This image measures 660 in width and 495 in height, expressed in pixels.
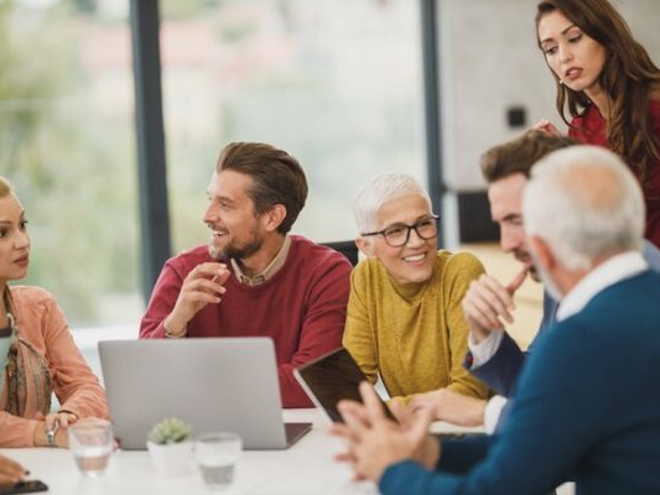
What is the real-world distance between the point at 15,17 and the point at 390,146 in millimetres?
2006

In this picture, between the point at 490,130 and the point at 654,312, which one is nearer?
the point at 654,312

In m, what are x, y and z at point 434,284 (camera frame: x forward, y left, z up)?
(2.75, -0.25, -0.09)

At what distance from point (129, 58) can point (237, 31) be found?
0.58 metres

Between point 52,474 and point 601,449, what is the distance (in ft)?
3.34

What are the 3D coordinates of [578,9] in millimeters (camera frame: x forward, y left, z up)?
(2966, -633, 606)

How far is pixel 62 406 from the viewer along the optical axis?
2.58 m

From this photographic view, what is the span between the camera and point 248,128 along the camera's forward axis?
5.61 meters

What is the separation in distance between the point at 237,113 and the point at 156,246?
0.77 metres

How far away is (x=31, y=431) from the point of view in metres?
2.38

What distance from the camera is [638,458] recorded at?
167cm

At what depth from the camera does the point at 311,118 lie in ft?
19.0

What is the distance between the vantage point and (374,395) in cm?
188

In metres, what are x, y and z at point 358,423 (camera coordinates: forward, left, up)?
(1.80, -0.04, -0.27)

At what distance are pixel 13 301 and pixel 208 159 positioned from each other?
280 cm

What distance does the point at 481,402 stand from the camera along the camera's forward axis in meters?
2.34

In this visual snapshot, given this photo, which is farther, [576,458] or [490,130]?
[490,130]

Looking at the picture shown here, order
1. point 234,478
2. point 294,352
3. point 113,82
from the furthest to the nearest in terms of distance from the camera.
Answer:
point 113,82 > point 294,352 > point 234,478

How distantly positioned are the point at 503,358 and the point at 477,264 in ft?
1.54

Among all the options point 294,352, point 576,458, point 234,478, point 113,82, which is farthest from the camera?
point 113,82

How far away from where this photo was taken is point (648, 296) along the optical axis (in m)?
1.70

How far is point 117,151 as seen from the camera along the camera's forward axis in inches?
208

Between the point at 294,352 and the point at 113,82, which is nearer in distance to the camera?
the point at 294,352
